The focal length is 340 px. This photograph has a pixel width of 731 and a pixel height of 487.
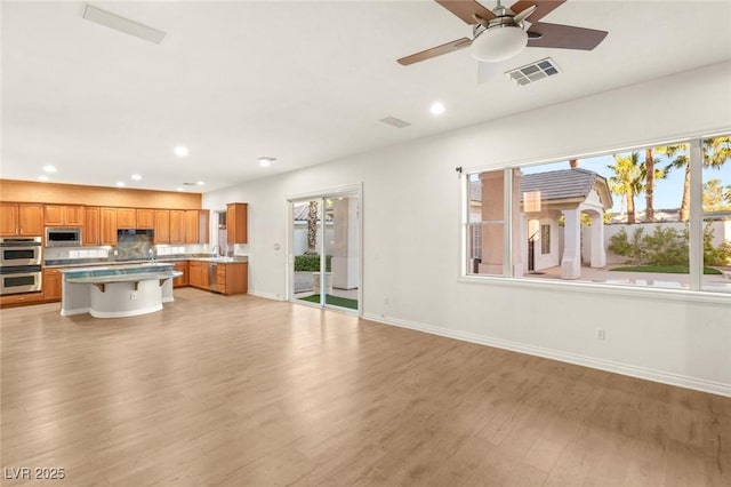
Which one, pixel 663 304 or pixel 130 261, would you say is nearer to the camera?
pixel 663 304

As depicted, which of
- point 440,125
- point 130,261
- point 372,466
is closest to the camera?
point 372,466

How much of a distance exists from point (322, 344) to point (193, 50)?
3.51 meters

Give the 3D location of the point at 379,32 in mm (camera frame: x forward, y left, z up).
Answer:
(2574, -107, 1580)

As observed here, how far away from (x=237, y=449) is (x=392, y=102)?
11.7ft

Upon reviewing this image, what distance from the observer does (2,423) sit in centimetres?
263

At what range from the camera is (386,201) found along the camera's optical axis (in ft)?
18.7

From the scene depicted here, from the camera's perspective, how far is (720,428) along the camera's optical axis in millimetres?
2584

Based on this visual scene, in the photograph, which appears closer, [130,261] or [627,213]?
[627,213]

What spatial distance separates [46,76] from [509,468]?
4.94 metres

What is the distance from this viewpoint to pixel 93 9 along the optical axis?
2.27 meters

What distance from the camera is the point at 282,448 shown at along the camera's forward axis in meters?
2.34

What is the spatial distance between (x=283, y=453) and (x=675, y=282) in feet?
13.2

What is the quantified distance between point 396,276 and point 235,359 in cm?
267

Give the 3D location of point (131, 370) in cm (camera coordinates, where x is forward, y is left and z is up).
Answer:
(369, 251, -137)

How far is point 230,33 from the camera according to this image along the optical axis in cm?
257

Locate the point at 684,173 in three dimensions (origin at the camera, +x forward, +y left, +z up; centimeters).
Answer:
(345, -321, 71)

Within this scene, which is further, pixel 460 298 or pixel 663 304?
pixel 460 298

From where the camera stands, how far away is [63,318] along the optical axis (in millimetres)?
6223

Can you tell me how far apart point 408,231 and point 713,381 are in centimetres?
366

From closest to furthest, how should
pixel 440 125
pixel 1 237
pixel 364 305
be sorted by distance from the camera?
pixel 440 125, pixel 364 305, pixel 1 237

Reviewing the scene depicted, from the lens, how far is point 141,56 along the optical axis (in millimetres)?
2867

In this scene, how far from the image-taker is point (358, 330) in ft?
17.2
